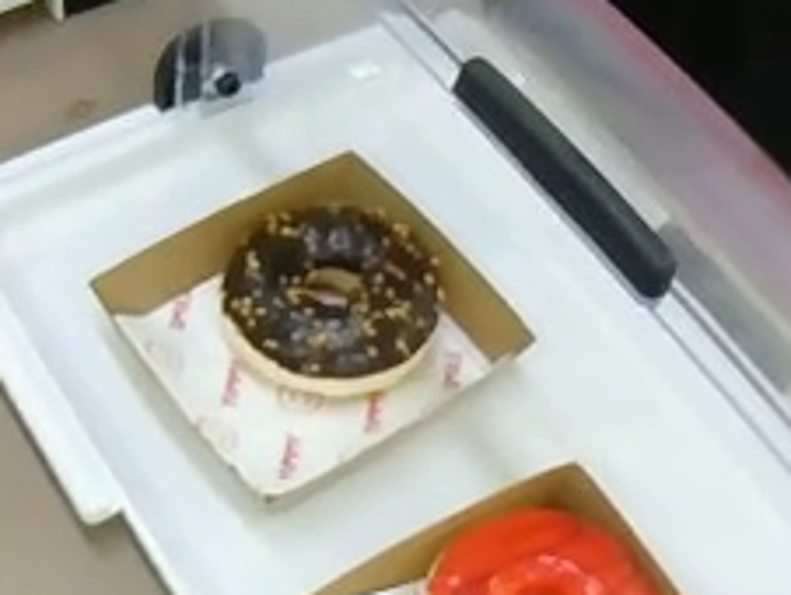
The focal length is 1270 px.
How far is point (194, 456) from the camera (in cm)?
51.2
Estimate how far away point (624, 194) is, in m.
0.359
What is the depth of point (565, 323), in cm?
56.6
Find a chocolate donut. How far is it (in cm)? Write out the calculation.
Position in the image: (334, 285)
Endpoints: (222, 301), (439, 301)
Span in the image = 439 - 222 = 217 px
Real span ≈ 9.1 cm
Distance = focal length · real span / span in the image = 1270 · 9.1 / 217 = 53.3 cm
